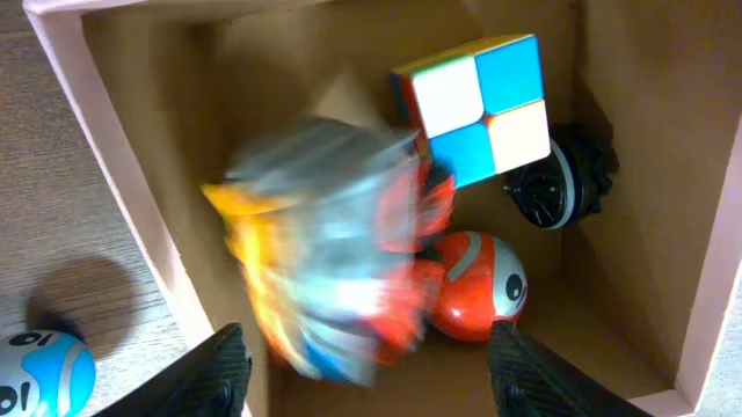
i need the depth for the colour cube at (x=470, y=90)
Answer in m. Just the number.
0.145

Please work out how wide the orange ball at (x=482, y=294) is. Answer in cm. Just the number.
4.3

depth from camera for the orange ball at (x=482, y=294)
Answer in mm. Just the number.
182

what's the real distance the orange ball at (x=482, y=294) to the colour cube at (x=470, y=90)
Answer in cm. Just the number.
9.6

